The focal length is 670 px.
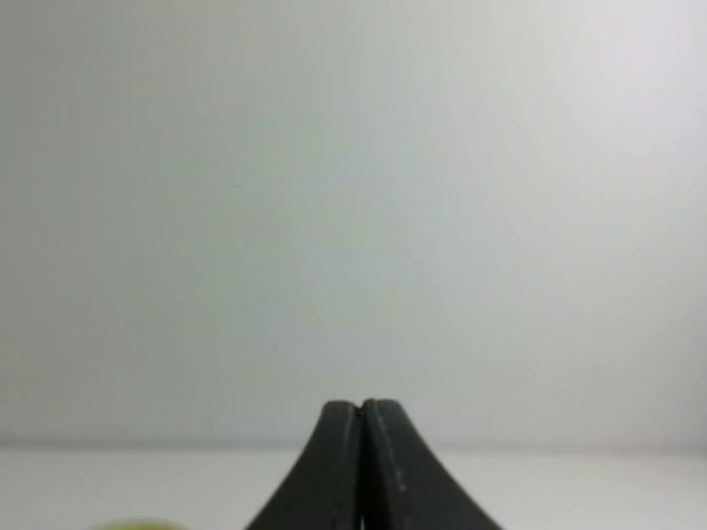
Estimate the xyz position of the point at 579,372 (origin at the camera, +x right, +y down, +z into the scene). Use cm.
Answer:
(24.8, 11.9, 73.8)

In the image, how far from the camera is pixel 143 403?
71.3 centimetres

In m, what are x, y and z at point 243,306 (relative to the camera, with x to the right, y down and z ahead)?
(-0.115, 0.044, 0.696)

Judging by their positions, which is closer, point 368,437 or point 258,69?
point 368,437

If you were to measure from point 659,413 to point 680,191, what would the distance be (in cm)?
25.0

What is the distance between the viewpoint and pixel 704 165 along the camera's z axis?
693mm

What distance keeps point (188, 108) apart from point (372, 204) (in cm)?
20.4

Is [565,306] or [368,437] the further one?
[565,306]

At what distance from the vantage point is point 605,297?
718 millimetres

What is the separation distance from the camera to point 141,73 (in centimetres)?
64.4

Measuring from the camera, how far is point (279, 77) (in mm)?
652

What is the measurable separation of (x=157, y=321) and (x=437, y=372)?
0.996 ft

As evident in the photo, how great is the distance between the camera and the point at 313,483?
8.6 cm

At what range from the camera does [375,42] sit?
2.137 ft

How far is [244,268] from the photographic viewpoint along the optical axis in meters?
0.687

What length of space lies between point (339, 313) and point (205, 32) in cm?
30.7

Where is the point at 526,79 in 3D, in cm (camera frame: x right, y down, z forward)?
(17.0, -18.2, 66.6)

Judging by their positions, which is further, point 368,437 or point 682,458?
point 682,458

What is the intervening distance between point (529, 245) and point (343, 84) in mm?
252

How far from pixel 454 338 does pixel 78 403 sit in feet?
1.338

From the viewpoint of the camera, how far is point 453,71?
66.1cm
